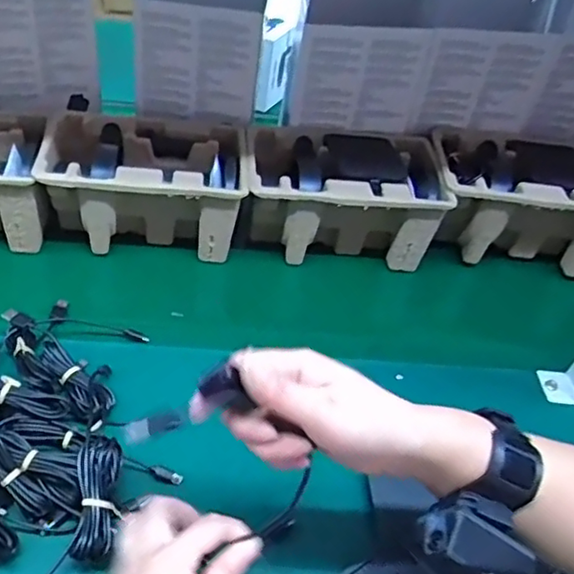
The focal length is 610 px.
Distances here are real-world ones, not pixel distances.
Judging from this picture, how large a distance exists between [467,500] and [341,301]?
42.0 cm

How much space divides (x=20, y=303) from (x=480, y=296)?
0.564 metres

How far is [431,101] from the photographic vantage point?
2.529ft

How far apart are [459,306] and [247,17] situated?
438 millimetres

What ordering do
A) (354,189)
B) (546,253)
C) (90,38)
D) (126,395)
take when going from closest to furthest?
(126,395) < (354,189) < (90,38) < (546,253)

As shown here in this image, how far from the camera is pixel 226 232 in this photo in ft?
2.231

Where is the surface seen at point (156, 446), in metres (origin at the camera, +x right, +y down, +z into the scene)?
(-0.110, 0.133, 0.497)

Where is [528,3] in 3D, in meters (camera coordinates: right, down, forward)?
(0.315, -0.374, 0.850)

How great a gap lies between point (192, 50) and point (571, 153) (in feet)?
1.567

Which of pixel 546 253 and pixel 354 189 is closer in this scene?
pixel 354 189

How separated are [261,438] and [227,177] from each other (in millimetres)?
387

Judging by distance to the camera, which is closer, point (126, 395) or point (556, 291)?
point (126, 395)

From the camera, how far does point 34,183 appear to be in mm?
611

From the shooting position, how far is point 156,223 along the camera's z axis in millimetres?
697

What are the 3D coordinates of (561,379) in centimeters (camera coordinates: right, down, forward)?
(27.0, 9.2, 63.7)

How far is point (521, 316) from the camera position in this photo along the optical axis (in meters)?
0.803

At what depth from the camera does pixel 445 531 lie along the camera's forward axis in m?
0.354

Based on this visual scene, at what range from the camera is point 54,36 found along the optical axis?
0.714m

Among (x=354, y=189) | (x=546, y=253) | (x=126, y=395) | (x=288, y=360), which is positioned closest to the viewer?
(x=288, y=360)

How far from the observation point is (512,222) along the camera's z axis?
0.728 m

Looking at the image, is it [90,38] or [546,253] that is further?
[546,253]

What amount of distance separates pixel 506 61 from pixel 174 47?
1.274 feet

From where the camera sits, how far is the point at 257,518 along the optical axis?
49.2 centimetres
